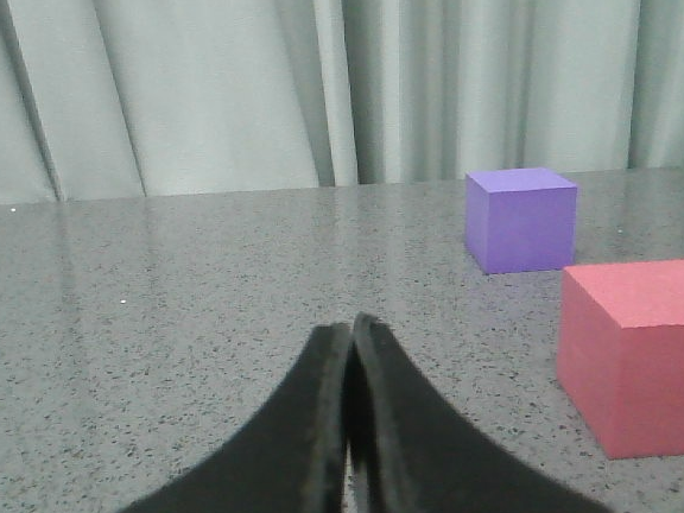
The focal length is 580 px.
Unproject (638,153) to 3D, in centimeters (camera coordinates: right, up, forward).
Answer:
(34.3, 11.9, 67.0)

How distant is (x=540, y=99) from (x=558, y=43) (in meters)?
0.062

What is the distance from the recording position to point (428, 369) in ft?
0.989

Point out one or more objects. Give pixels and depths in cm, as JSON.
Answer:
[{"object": "pinkish-red cube", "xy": [651, 354], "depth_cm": 21.8}, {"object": "purple cube", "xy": [520, 219], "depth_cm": 39.3}]

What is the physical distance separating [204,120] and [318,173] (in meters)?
0.139

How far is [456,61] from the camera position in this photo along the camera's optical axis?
632 mm

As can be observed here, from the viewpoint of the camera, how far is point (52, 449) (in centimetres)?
26.3

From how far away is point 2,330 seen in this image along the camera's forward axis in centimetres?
37.5

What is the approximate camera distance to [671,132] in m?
0.642

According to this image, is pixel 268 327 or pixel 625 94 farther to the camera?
pixel 625 94

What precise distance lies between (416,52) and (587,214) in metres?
0.254

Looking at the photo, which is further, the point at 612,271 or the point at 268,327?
the point at 268,327

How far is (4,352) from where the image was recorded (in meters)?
0.348

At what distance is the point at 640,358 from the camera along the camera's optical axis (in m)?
0.219

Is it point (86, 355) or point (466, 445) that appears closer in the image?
point (466, 445)

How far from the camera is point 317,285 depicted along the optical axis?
1.335 feet

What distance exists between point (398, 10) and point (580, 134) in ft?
0.817

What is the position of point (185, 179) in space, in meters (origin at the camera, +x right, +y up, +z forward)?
(-0.176, 0.087, 0.658)
